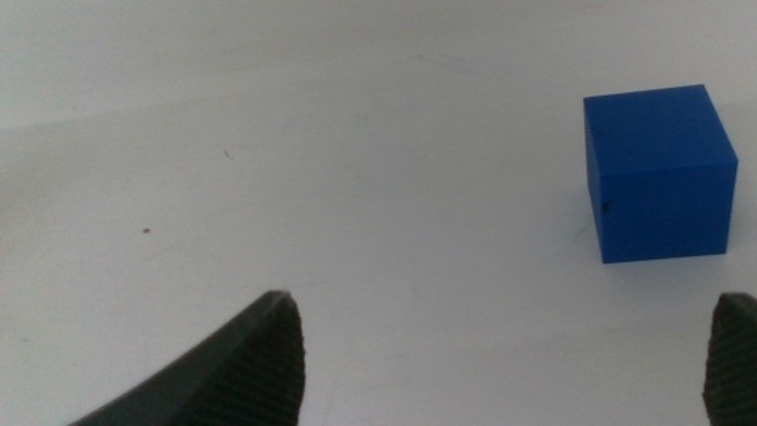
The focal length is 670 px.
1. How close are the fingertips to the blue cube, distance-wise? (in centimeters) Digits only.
14.7
